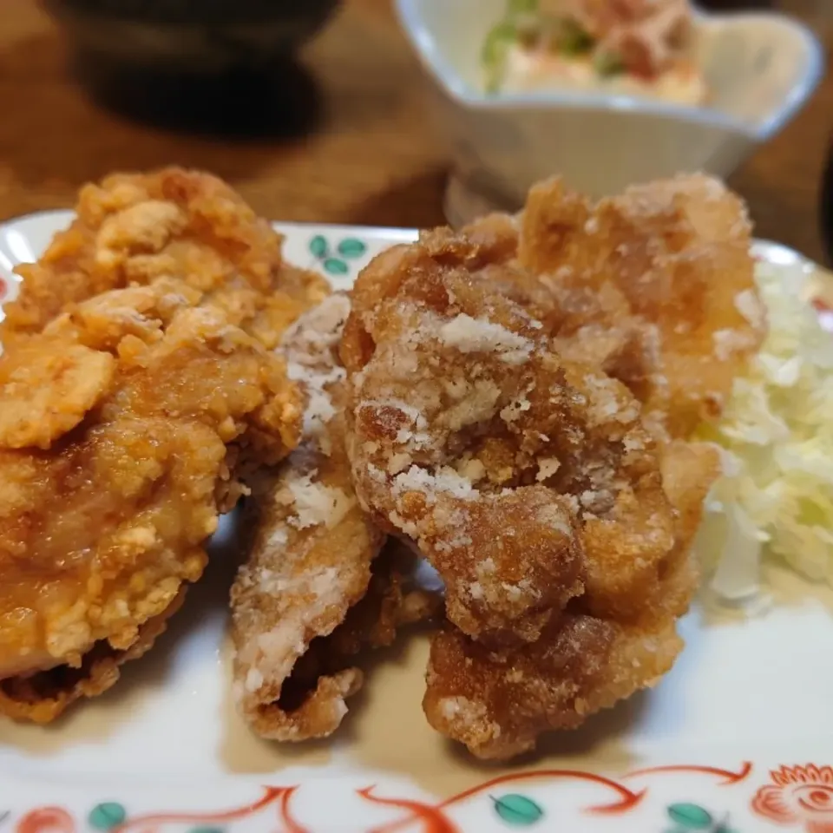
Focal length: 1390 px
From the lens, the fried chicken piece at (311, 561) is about 202 mm away.
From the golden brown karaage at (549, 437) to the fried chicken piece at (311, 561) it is 39 mm.
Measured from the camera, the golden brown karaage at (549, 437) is 199 mm away.
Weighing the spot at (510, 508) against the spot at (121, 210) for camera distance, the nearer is the spot at (510, 508).
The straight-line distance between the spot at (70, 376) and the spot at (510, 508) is 64 mm.
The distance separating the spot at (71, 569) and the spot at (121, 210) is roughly 67 mm.
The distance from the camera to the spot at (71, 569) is 189 mm.
